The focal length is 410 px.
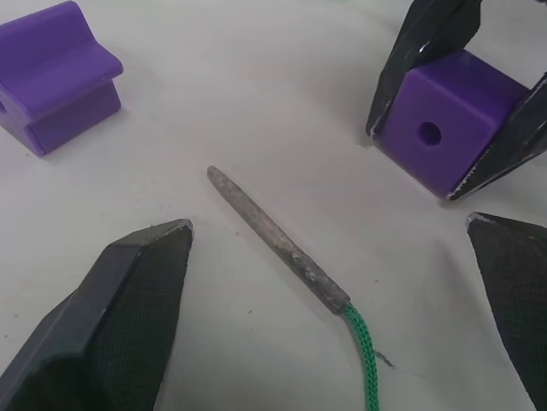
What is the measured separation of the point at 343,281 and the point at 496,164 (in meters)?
0.05

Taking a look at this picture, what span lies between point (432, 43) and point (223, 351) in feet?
0.33

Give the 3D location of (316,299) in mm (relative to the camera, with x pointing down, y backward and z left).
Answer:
(23, -102, -11)

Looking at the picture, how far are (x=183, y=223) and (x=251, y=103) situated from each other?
0.06 meters

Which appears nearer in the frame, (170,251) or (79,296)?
(79,296)

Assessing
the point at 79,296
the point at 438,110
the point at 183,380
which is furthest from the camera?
the point at 438,110

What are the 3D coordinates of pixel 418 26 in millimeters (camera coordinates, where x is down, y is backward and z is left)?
(-52, -112, -42)

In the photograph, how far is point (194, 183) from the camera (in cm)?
11.9

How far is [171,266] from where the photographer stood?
3.57 inches

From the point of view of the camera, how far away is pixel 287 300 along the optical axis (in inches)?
3.97

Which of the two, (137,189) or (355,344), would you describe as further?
(137,189)

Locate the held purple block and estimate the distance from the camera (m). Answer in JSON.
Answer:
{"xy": [448, 134], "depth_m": 0.109}

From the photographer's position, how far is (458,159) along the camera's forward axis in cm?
11.1

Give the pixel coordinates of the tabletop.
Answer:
[223, 81]

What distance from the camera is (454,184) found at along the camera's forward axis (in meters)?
0.12

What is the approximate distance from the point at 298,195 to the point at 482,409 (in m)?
0.07

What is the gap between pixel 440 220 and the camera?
0.389ft

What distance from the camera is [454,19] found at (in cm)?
11.2

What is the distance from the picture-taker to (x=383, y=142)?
0.13 m
